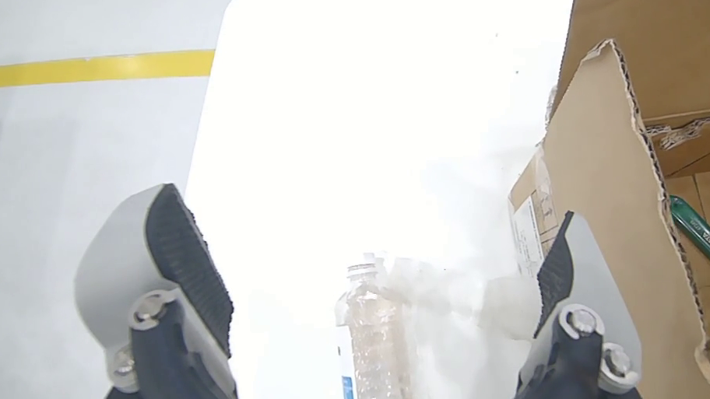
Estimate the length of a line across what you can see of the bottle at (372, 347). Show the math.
Physical size ~ 5.8 cm
Endpoints: (352, 351), (408, 342)
Size in the image = sqrt((408 - 352)**2 + (351 - 342)**2) = 57 px
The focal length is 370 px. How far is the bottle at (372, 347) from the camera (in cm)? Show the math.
Depth = focal length * physical size / size in the image = 370 * 5.8 / 57 = 37.6 cm
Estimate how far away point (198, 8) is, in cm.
130.3
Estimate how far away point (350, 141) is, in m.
0.438
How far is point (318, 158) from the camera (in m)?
0.439
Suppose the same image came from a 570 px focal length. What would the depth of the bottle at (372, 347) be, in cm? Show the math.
Depth = focal length * physical size / size in the image = 570 * 5.8 / 57 = 58.0 cm
